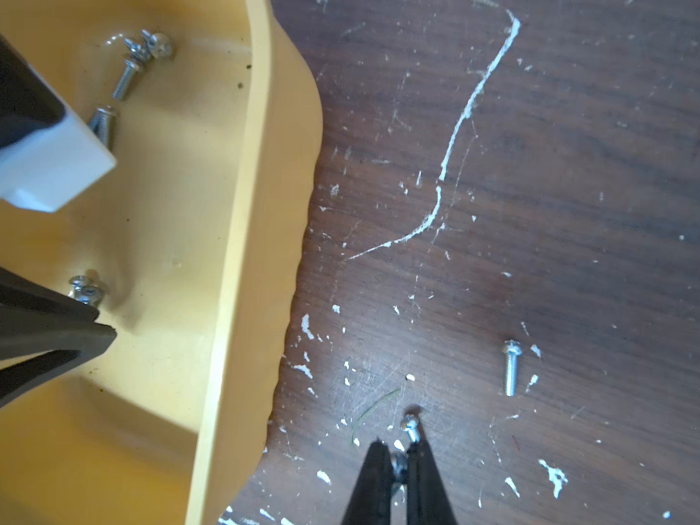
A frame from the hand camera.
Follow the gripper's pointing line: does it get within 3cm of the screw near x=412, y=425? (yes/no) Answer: No.
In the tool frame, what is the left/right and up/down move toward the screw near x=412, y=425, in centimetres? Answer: It's 0.9cm right and 4.2cm down.
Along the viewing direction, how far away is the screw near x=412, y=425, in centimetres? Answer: 15.9cm or so.
